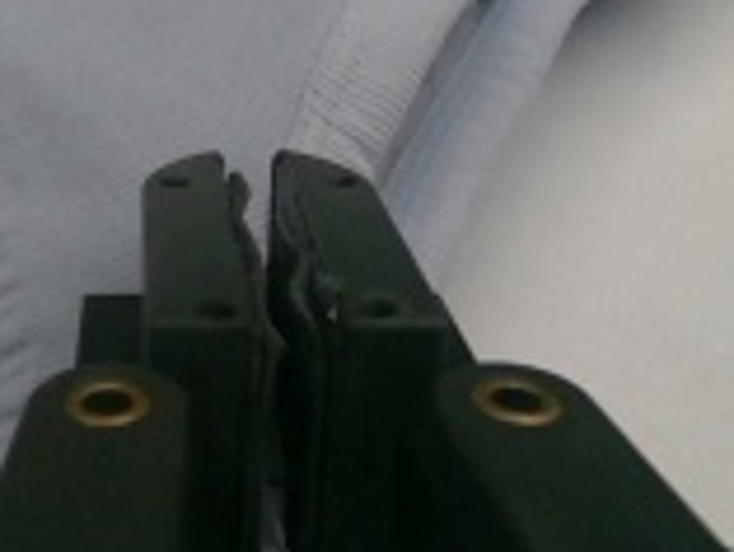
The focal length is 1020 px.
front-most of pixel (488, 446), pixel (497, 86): pixel (488, 446)
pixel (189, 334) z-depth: 73 mm
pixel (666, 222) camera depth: 191 mm
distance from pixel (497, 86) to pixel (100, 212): 83 mm
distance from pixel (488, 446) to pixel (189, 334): 22 mm
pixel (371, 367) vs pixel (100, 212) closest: pixel (371, 367)
